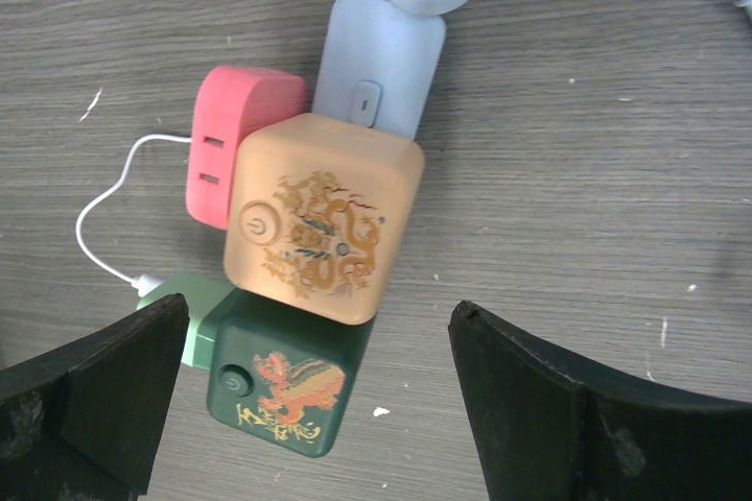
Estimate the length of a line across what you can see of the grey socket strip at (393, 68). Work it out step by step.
True size ≈ 4.4 cm
Opposite edges: (324, 49), (432, 79)
Size in pixels = √((432 - 324)² + (79 - 49)²) = 112 px
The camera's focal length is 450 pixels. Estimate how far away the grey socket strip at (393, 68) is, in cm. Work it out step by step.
Depth = focal length × true size / size in pixels = 450 × 4.4 / 112 = 17.7 cm
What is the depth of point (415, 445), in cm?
27.8
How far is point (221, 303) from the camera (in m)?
0.206
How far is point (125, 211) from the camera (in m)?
0.266
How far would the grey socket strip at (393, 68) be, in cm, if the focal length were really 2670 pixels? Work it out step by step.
Depth = focal length × true size / size in pixels = 2670 × 4.4 / 112 = 104.9 cm
